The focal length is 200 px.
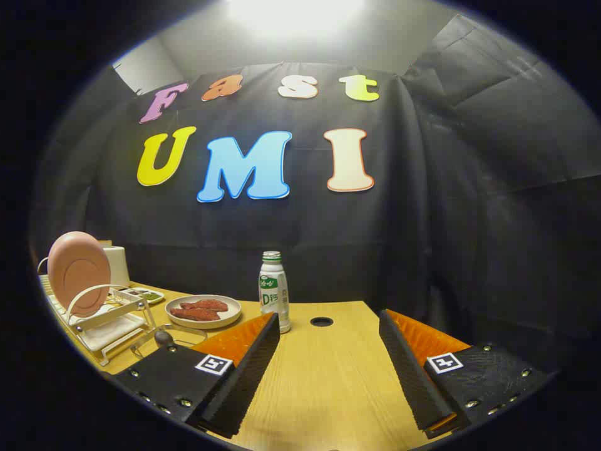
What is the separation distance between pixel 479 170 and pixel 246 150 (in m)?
0.81

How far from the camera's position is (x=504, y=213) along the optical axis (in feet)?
1.10

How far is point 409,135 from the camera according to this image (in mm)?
644

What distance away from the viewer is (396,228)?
25.74 inches

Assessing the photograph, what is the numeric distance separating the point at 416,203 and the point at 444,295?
14.81 inches

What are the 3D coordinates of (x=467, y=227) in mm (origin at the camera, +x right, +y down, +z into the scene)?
(485, 2, 456)

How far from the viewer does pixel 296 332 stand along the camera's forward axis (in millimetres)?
368

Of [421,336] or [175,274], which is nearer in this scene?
[421,336]

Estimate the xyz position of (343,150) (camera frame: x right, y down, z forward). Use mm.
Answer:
(148, -316, 695)

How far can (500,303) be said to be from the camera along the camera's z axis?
0.958ft

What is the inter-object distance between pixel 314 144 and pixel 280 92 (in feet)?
1.29

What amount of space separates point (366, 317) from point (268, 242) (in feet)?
1.36

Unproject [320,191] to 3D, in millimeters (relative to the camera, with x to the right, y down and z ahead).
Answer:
(65, -131, 689)

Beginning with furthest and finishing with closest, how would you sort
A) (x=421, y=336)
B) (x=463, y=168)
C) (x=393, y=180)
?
(x=393, y=180)
(x=463, y=168)
(x=421, y=336)

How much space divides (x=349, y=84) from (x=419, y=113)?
371 millimetres

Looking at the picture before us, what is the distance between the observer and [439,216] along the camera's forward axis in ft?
1.86

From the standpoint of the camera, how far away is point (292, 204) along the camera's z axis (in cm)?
69.3

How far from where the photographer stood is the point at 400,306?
24.42 inches

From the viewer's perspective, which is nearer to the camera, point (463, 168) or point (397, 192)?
point (463, 168)

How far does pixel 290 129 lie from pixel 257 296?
2.353 ft

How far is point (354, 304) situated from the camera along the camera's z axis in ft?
1.76

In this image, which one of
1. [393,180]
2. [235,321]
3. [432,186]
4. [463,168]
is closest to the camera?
[235,321]

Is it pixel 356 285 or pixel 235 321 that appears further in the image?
pixel 356 285
